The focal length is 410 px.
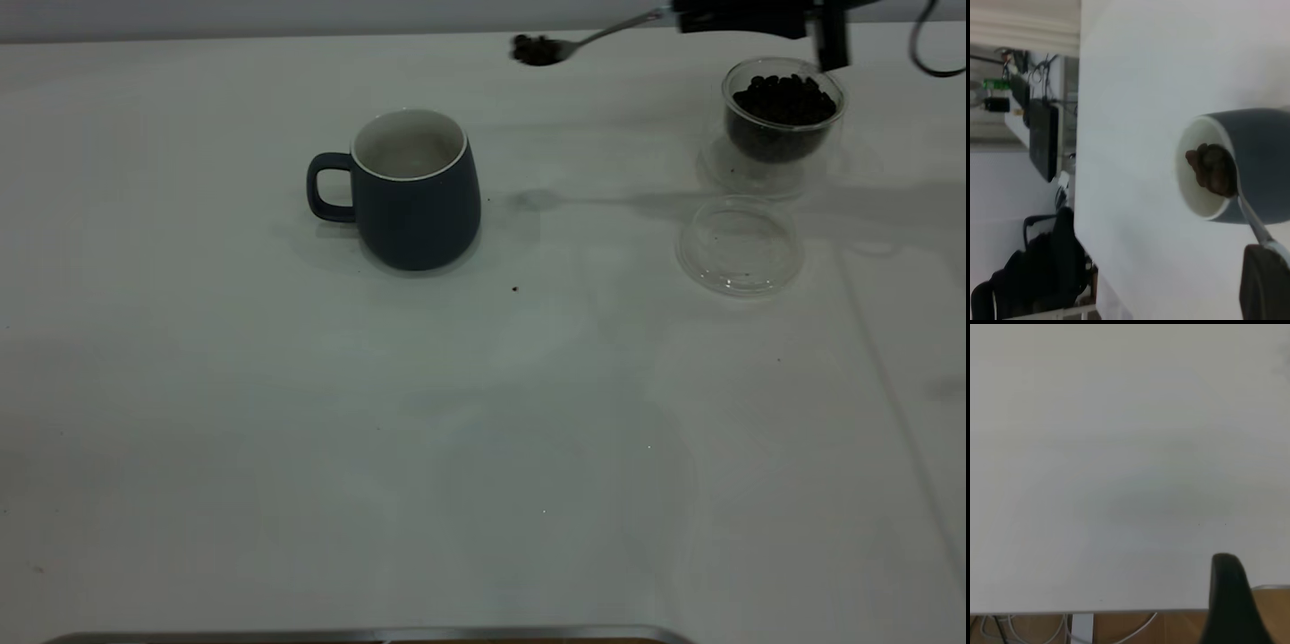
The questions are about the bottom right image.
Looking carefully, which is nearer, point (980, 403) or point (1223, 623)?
point (1223, 623)

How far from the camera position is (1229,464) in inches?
20.58

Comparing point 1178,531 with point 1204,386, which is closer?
point 1178,531

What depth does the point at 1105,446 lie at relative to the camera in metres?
0.545

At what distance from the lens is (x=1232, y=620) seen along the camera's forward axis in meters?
0.086

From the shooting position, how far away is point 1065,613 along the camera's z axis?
449 millimetres

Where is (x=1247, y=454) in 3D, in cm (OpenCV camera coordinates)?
(15.4, -3.8, 52.8)

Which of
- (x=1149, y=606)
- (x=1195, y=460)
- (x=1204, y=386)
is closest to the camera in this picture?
(x=1149, y=606)

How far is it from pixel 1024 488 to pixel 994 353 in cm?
23.8

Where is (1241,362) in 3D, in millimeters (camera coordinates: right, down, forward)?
(164, -179, 600)

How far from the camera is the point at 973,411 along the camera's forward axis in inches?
22.94

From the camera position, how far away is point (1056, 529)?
0.495m

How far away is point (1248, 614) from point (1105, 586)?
38.5 cm

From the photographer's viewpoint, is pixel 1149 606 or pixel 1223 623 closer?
pixel 1223 623

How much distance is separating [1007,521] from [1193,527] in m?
0.225

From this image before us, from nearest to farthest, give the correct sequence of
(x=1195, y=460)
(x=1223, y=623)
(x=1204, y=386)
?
1. (x=1223, y=623)
2. (x=1195, y=460)
3. (x=1204, y=386)

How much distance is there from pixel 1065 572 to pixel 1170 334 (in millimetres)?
396

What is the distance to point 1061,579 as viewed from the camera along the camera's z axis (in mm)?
467

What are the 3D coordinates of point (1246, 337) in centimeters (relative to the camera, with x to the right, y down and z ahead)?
(17.8, -22.4, 62.4)

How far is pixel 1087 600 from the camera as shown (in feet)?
1.490

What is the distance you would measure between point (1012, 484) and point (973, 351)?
0.244 meters

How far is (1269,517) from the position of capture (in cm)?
48.6

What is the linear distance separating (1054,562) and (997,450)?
6.89 inches
